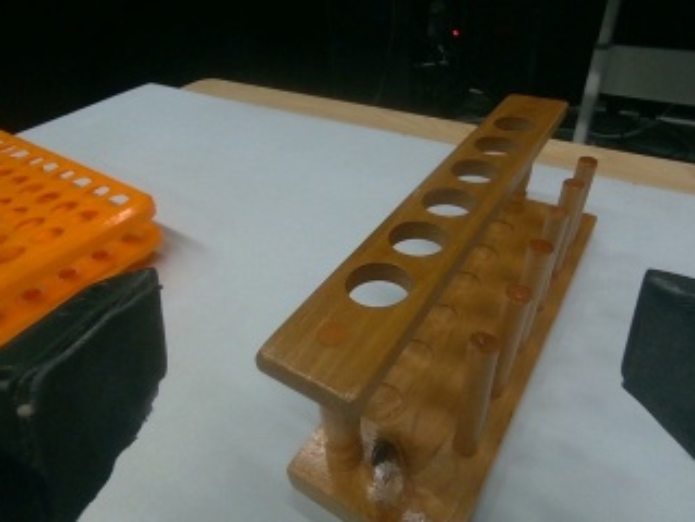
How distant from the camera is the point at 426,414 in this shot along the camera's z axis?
19.9 cm

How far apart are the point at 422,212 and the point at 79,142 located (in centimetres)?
45.3

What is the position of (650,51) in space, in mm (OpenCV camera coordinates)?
(901, -623, 1396)

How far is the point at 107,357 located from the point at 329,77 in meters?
1.703

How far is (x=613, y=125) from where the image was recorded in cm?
184.7

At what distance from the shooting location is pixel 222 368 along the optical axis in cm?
24.5

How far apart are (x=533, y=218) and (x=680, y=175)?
20.0 cm

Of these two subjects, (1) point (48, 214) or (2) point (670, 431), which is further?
(1) point (48, 214)

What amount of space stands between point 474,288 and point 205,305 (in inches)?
6.21

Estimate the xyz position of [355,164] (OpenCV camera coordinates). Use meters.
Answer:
(0.007, -0.085, 0.415)

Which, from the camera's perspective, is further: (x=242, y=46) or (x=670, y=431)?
(x=242, y=46)

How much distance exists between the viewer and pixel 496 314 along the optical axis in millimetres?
243

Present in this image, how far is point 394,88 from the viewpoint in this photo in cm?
162.5

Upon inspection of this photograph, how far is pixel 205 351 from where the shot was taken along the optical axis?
25.5 cm

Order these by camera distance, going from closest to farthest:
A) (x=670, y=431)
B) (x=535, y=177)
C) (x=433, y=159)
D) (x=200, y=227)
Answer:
(x=670, y=431), (x=200, y=227), (x=535, y=177), (x=433, y=159)

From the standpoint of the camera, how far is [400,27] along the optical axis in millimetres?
1488

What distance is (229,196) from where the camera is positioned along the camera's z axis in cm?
38.7

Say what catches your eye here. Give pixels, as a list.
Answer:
- wooden rack (428, 249)
